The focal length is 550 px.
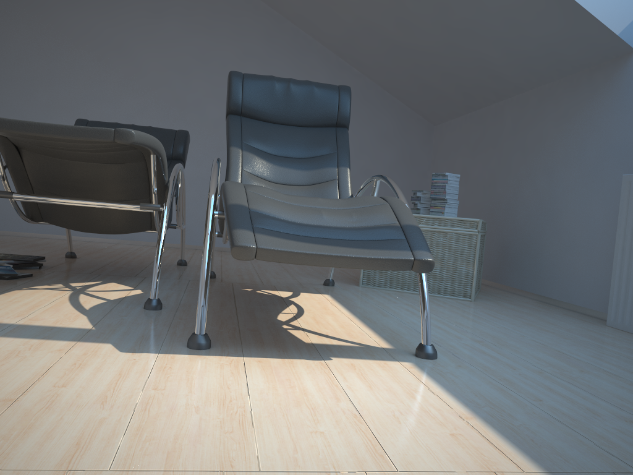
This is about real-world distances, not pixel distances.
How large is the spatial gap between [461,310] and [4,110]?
4568mm

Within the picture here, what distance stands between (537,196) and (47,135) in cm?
316

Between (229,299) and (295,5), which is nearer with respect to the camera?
(229,299)

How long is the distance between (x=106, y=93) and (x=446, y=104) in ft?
10.7

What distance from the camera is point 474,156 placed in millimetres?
4868

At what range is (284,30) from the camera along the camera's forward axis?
18.2 ft

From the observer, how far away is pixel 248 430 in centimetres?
112

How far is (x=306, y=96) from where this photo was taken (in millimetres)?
3219

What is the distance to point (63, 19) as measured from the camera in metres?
5.17

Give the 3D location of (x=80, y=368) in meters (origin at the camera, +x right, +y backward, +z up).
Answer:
(-0.61, -1.42, -0.34)

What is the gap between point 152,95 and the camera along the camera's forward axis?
5.35m

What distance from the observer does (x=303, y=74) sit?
220 inches

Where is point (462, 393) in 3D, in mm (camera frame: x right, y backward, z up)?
(398, -1492, -425)

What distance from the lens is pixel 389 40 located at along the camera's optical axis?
183 inches

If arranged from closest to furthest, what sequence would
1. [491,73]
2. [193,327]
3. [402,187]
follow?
[193,327] → [491,73] → [402,187]

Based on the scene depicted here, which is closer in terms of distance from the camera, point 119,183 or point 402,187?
point 119,183

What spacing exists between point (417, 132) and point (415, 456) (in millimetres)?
5084

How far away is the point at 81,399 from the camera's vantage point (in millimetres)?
1209

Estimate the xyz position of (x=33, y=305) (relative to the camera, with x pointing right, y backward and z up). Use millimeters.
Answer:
(-1105, -2141, -267)

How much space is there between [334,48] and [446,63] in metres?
1.47

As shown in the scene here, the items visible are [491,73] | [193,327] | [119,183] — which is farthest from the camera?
[491,73]

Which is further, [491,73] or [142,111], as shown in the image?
[142,111]

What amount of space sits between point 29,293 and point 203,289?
108cm
